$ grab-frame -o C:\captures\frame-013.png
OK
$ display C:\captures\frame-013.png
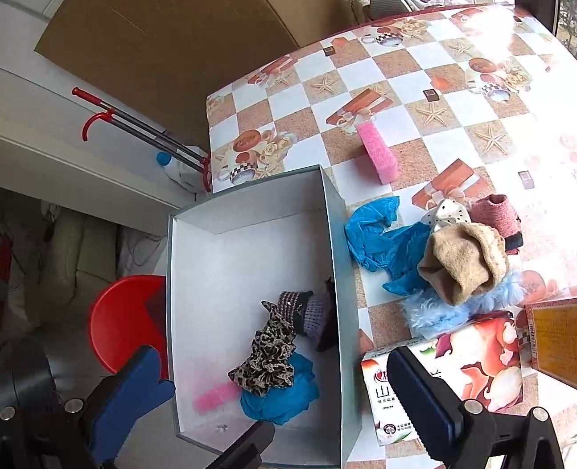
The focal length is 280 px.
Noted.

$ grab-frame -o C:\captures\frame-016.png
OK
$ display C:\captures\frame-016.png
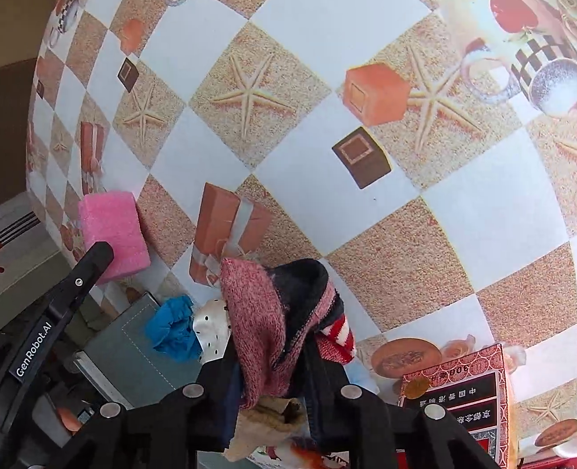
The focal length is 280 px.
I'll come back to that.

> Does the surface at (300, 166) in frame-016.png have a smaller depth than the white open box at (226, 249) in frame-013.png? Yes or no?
Yes.
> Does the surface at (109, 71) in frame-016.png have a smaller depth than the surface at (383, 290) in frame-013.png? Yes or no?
Yes.
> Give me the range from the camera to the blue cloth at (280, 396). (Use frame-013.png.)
~25.4 centimeters.
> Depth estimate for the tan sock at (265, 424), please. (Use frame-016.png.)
~13.2 centimeters.
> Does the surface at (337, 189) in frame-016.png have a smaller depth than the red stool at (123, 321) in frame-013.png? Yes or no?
Yes.
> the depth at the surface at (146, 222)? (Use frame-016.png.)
~21.6 centimeters.
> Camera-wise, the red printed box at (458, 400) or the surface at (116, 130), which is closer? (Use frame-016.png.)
The red printed box at (458, 400).
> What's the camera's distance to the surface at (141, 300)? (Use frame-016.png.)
~25.4 centimeters.
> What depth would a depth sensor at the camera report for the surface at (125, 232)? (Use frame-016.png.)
~19.6 centimeters.
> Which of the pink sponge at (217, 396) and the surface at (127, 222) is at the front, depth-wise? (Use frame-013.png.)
The pink sponge at (217, 396).
